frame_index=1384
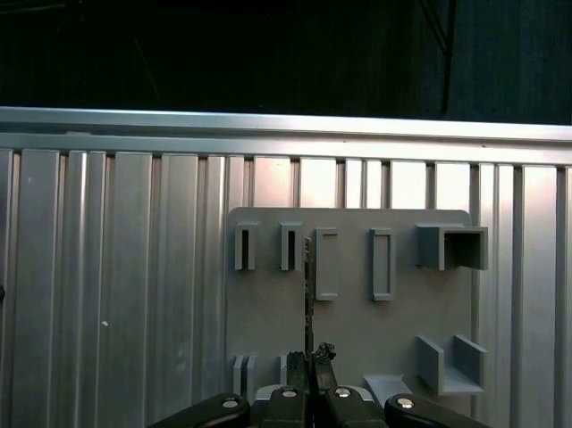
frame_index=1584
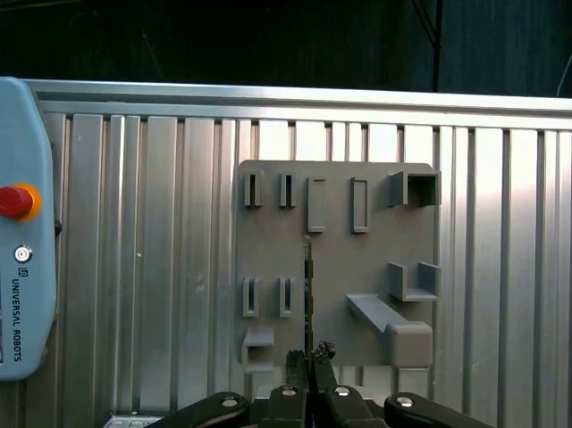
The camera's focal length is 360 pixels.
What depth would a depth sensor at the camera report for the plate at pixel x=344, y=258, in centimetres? 37.4
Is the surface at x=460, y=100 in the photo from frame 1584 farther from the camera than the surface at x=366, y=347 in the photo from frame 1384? yes
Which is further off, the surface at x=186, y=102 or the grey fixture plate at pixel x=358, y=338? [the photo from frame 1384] surface at x=186, y=102
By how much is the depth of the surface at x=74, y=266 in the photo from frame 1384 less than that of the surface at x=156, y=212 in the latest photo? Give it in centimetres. 7.7
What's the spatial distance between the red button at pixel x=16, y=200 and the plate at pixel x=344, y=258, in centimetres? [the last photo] 31.6
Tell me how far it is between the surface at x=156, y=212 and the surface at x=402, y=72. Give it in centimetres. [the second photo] 111.2
